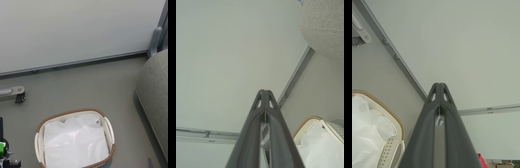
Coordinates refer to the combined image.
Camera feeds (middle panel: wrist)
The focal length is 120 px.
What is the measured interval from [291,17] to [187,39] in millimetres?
504

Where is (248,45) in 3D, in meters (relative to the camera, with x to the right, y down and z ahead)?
(-0.059, -0.200, 0.590)

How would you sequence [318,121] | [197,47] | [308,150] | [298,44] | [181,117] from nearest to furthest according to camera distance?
[318,121] → [308,150] → [197,47] → [298,44] → [181,117]

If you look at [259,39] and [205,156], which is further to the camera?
[205,156]

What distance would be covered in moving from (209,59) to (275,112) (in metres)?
0.593

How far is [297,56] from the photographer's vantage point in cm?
66.9

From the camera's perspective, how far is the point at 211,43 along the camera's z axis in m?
0.551

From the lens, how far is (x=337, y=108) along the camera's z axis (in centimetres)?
48.3

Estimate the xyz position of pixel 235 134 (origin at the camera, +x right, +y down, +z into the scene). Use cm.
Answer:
(-19.1, 39.6, 89.8)

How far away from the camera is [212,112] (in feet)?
2.487

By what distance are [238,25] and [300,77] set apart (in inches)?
19.55

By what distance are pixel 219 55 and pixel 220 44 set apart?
61 millimetres

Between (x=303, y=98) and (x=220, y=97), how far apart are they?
20.05 inches

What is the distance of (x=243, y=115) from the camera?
2.710ft

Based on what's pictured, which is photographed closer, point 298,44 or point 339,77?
point 339,77

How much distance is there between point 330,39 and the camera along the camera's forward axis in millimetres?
228

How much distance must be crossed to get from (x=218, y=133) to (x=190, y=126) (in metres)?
0.200

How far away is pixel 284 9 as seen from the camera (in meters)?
0.535

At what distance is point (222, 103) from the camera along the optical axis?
0.739 meters

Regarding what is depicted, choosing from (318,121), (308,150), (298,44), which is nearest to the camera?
(318,121)

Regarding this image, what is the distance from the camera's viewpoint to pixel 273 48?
621 millimetres

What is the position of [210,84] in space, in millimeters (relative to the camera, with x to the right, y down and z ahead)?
(-287, 2, 657)

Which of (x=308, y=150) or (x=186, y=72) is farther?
(x=186, y=72)
